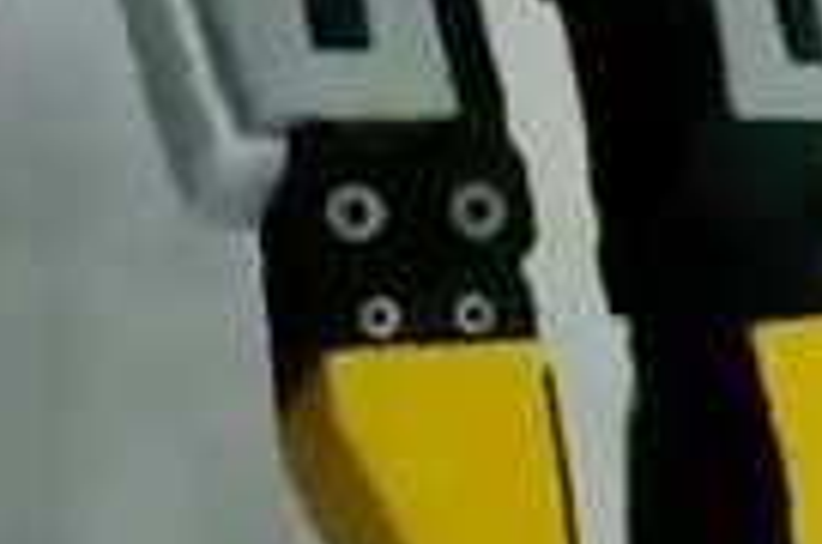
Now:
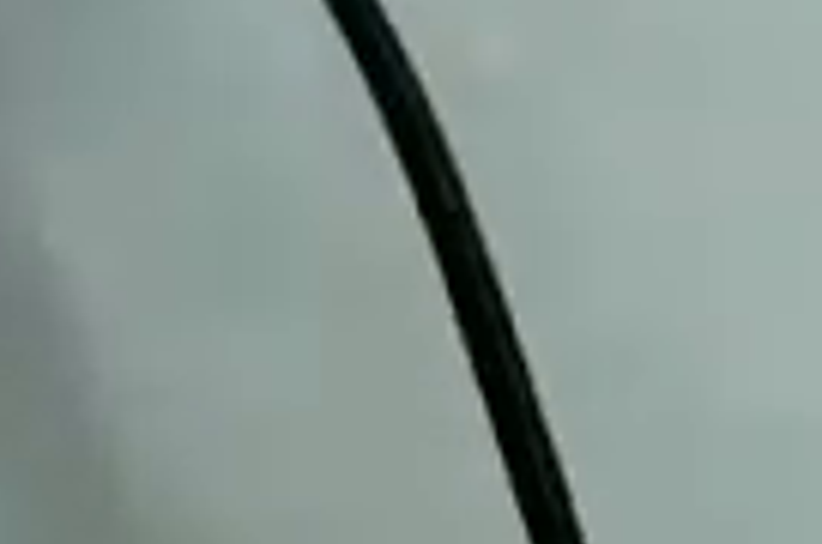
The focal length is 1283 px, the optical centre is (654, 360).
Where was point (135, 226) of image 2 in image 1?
hidden
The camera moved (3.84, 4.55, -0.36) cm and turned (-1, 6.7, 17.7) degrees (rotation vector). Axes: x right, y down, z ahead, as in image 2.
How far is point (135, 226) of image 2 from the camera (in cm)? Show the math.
Match in image 1: hidden, so can't triangulate
Depth ~ 29.1 cm
